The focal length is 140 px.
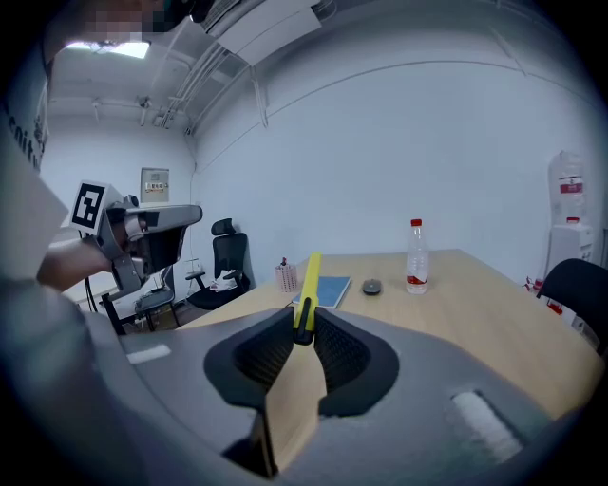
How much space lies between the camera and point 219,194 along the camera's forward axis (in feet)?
5.293

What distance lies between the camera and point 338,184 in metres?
0.920

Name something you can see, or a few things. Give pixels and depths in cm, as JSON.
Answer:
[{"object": "utility knife", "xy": [309, 284], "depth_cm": 12.3}]

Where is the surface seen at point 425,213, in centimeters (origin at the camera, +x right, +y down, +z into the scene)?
(70.3, -15.0, 68.5)

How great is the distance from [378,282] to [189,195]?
2698 millimetres

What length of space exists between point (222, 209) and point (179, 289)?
148.9cm

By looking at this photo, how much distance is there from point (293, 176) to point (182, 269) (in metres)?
2.170

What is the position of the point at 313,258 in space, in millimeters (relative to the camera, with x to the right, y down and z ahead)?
(10, 20, 143)

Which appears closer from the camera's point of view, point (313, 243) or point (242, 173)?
point (313, 243)

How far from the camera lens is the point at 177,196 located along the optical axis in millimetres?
1748

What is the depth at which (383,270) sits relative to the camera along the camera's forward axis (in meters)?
0.586

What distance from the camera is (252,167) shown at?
1282 millimetres

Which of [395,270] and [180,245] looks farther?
[395,270]

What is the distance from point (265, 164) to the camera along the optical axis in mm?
1196

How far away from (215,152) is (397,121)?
2.067 metres

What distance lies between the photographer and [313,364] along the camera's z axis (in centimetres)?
21.2

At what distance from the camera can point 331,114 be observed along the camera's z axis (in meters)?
0.843

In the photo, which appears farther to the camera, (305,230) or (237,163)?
(237,163)
